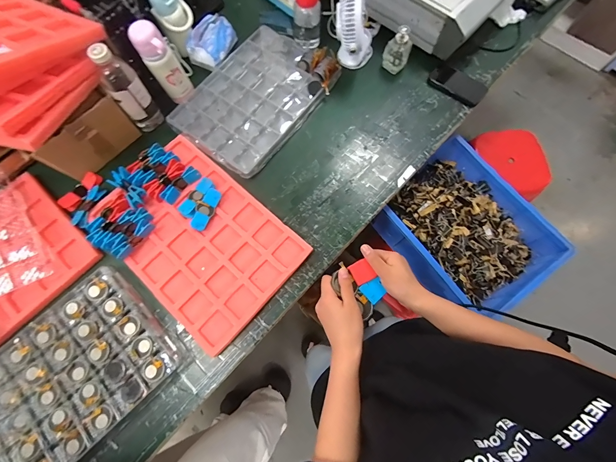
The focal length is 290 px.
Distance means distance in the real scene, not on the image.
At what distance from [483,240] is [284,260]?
1.898ft

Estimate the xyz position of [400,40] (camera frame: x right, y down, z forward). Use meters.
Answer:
(0.261, -0.533, 0.802)

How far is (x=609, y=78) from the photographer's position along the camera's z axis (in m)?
1.672

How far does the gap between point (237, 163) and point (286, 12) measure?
1.883ft

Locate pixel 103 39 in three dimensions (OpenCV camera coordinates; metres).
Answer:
(-0.470, -0.440, 0.660)

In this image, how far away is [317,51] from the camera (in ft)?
2.752

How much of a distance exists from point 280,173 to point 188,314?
419 millimetres

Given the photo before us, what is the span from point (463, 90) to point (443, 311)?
2.419 feet

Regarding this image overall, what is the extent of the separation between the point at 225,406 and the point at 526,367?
1252 mm

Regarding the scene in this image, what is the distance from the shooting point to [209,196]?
28.29 inches

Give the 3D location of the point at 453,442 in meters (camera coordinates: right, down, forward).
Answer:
(0.127, 0.186, 0.250)

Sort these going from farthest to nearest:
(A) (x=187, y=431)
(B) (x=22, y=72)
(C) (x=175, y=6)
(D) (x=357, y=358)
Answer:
1. (A) (x=187, y=431)
2. (C) (x=175, y=6)
3. (B) (x=22, y=72)
4. (D) (x=357, y=358)

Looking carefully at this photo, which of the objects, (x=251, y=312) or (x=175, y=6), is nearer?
(x=251, y=312)

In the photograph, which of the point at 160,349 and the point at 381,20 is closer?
the point at 160,349

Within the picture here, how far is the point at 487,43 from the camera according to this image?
891 millimetres

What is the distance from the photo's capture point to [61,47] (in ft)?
1.920

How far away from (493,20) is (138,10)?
3.382 ft

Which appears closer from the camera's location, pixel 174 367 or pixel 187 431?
pixel 174 367

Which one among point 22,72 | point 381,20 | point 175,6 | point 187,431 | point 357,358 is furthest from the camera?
point 187,431

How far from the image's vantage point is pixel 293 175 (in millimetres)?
772

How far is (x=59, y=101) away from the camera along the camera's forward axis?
59.6 centimetres

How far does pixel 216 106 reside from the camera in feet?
2.692

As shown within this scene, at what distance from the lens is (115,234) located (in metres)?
0.682
